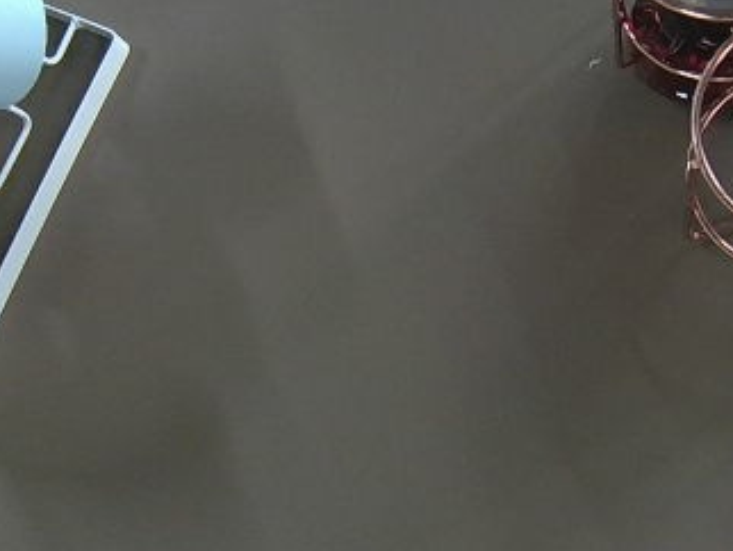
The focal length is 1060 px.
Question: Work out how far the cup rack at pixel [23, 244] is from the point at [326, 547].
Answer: 21.6 centimeters

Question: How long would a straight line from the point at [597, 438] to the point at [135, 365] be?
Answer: 22.3 centimeters

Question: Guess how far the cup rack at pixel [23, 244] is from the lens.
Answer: 55.1 centimeters

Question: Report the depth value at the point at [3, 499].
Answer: 52.8 centimeters

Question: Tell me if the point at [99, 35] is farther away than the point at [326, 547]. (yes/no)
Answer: yes

